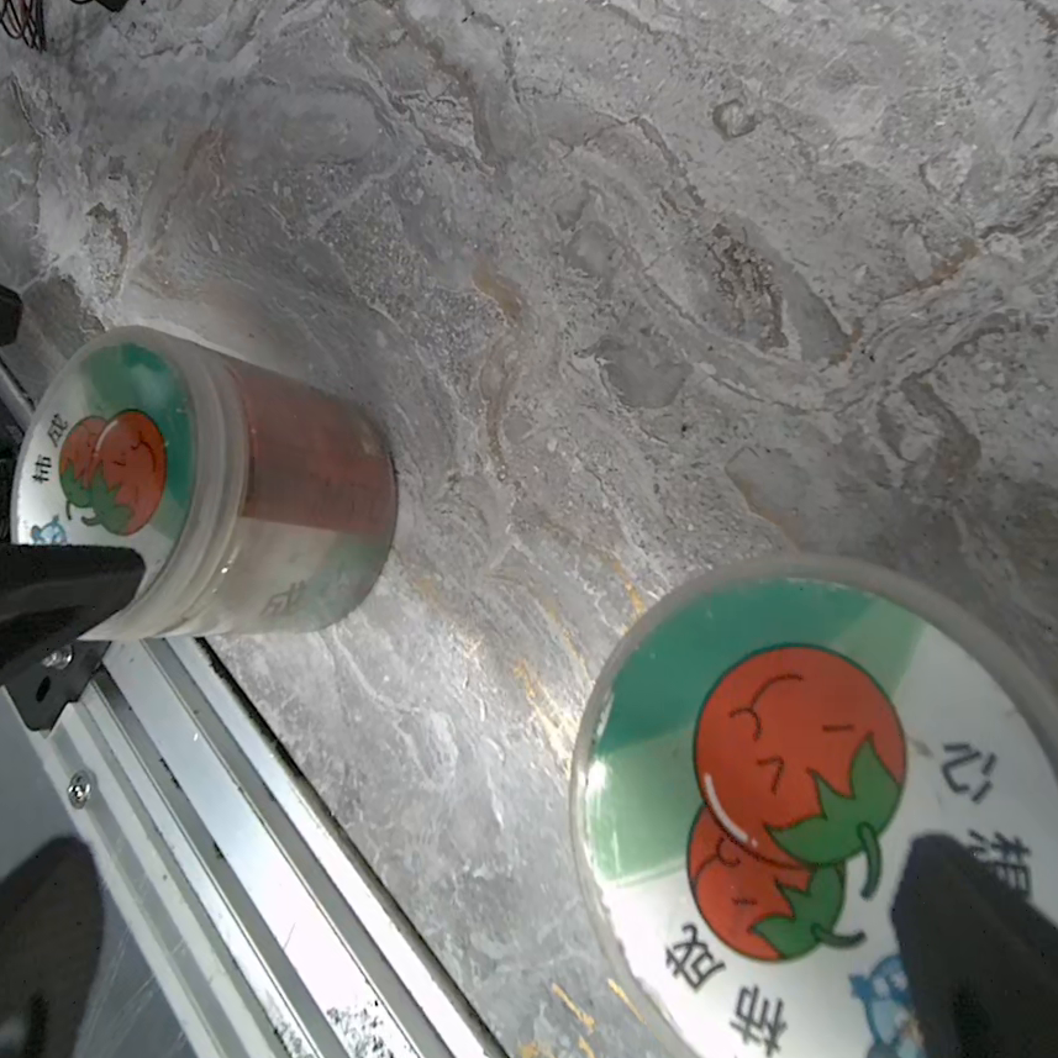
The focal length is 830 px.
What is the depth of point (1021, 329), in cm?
21.1
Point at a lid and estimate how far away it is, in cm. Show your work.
Position in the image: (805, 727)
Edges: (679, 1042), (967, 617)
Size in the image = sqrt((967 - 679)**2 + (1042 - 617)**2) = 513 px
Real size ~ 7.9 cm
Distance = focal length * real size / size in the image = 830 * 7.9 / 513 = 12.8 cm
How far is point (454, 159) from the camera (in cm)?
30.6
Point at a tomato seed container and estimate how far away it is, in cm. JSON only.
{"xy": [195, 459], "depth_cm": 21.4}
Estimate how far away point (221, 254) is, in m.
0.35
